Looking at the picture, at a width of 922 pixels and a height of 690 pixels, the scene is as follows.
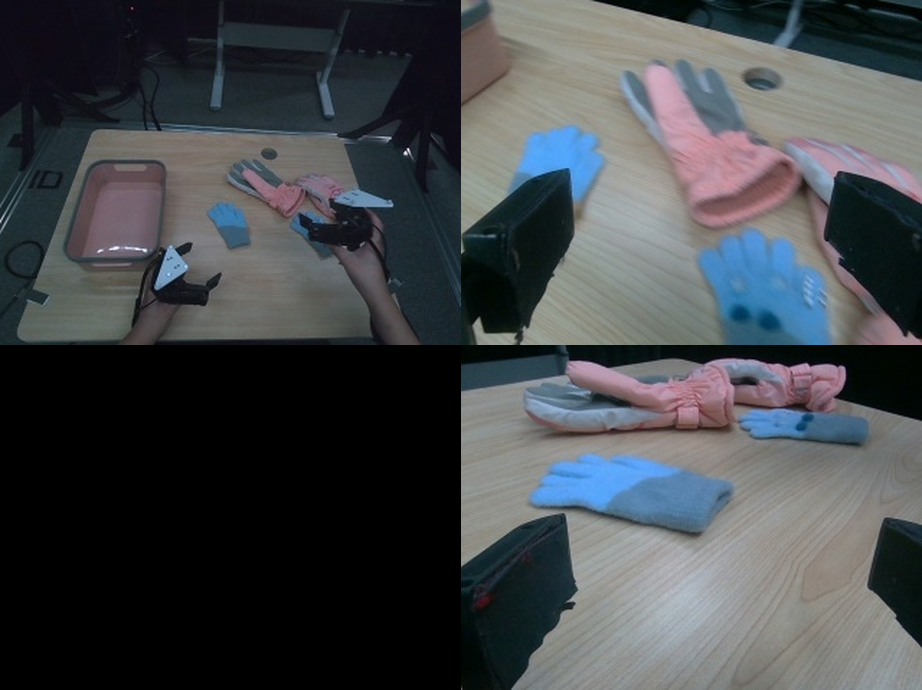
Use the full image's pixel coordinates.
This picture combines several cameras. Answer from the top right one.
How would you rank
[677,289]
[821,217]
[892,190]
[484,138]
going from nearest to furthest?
1. [892,190]
2. [677,289]
3. [821,217]
4. [484,138]

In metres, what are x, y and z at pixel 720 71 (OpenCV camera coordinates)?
(0.037, -0.132, 0.410)

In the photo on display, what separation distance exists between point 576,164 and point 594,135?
4.6cm

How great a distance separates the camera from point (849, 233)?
86 mm

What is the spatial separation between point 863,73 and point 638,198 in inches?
13.19

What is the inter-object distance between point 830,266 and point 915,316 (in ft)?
0.642

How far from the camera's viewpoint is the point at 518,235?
0.200ft

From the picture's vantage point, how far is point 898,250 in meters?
0.071

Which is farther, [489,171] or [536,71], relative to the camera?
[536,71]

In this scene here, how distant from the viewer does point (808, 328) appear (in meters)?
0.213

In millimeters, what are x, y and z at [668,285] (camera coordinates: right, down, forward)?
(-18, 85, 234)

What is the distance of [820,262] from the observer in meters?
0.252

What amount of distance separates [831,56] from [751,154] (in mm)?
1524

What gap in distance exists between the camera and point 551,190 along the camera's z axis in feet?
0.250

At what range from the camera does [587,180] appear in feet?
0.942

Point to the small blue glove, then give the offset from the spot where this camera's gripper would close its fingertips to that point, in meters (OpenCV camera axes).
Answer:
(767, 295), offset (0.052, 0.079, 0.109)

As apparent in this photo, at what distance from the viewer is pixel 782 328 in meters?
0.209

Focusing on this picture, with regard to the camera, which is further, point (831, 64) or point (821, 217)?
point (831, 64)
